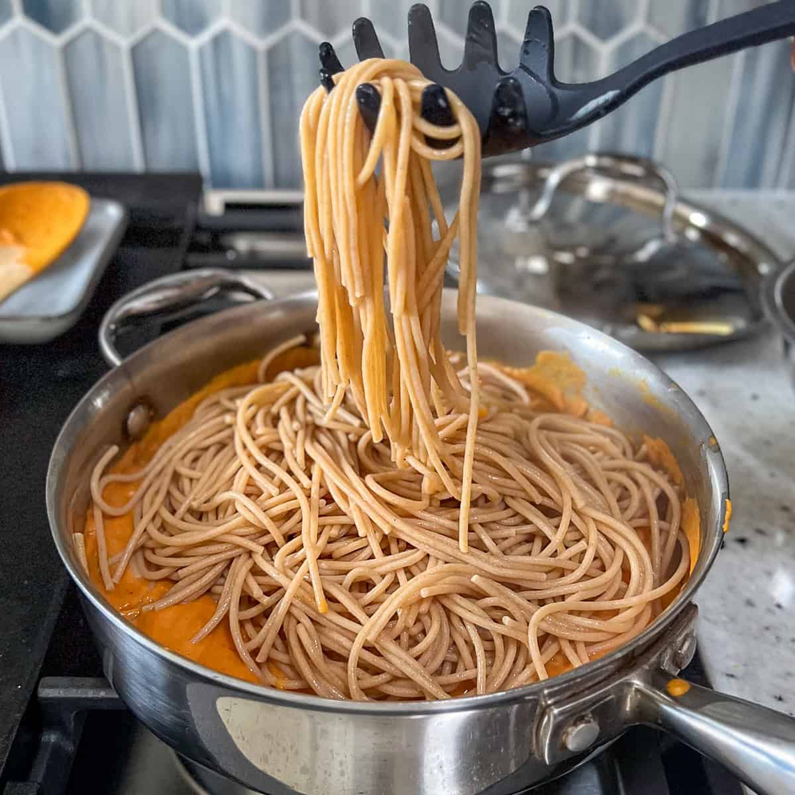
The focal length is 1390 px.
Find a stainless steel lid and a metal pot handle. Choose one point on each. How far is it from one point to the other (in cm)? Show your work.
Stainless steel lid: pixel (619, 252), depth: about 95.0 cm
Metal pot handle: pixel (173, 301), depth: about 79.5 cm
Gap in the image plane: about 28.4 cm
Depth gap = 95.0 - 79.5 = 15.5 cm
Distance = sqrt(gap in the image plane^2 + depth gap^2) = sqrt(28.4^2 + 15.5^2) = 32.4 cm
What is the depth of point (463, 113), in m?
0.620
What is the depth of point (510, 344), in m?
0.785
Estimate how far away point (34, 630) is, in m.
0.666
